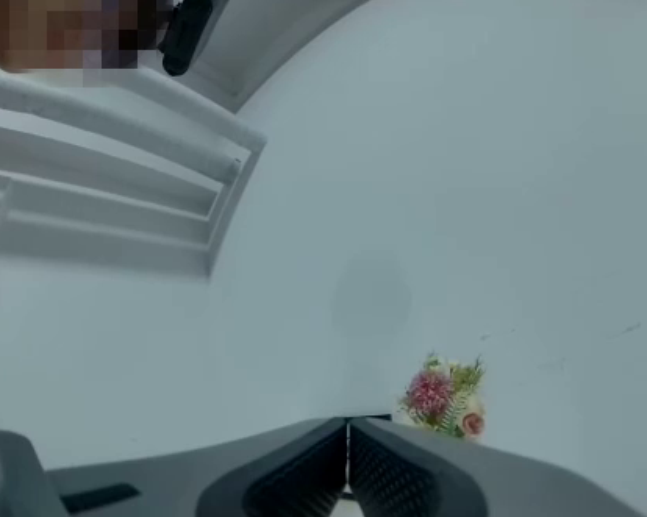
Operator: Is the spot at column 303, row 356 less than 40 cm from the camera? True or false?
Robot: False.
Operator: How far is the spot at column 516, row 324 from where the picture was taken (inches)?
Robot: Approximately 12.3 in.
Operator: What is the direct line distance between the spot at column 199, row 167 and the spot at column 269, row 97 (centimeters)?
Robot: Approximately 42.4 cm.
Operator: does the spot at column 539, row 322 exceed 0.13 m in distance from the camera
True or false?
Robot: True.
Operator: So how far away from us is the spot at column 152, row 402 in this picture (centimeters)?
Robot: Approximately 62.2 cm.
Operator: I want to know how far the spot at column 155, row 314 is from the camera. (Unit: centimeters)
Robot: Approximately 75.5 cm.
